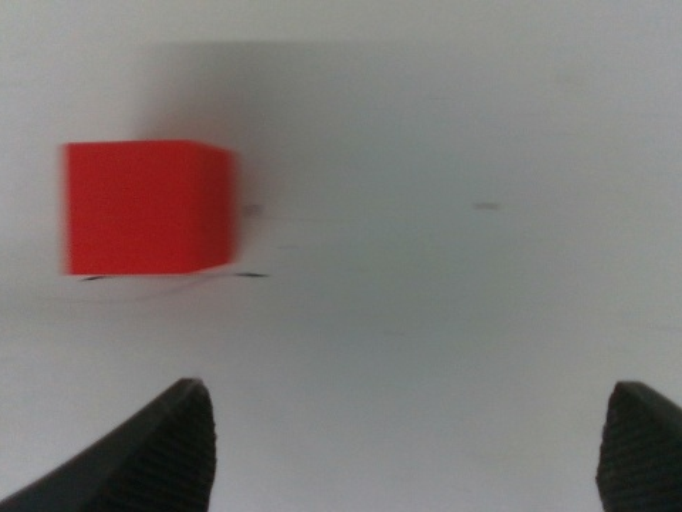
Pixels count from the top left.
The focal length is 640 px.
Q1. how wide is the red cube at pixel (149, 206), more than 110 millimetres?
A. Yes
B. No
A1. B

